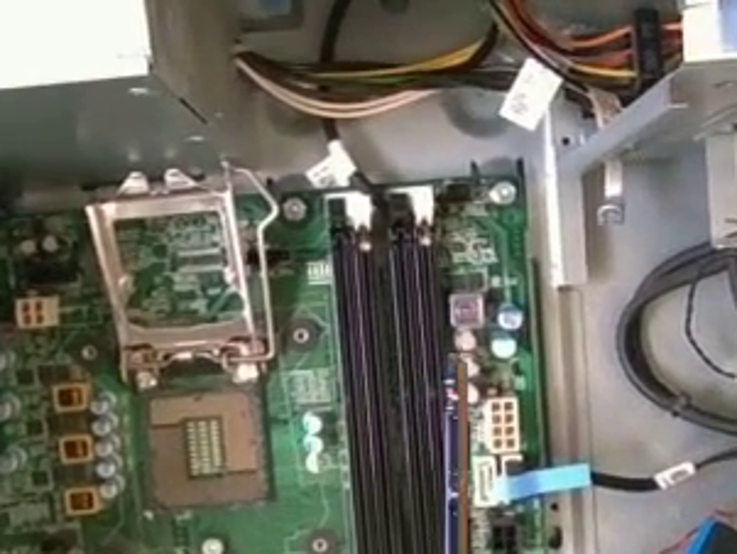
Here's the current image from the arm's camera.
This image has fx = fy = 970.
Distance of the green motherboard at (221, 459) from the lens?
339 mm.
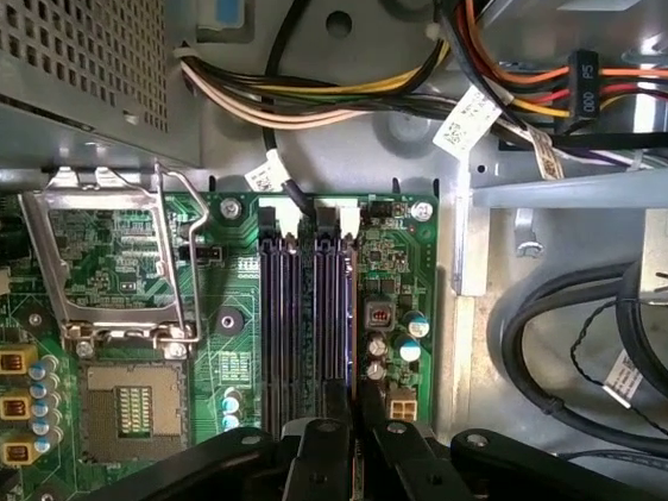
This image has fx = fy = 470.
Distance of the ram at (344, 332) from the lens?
162 mm.
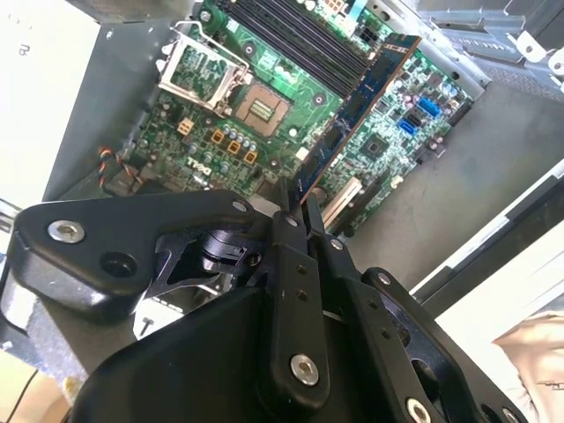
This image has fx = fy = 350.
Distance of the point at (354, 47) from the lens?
296 mm.
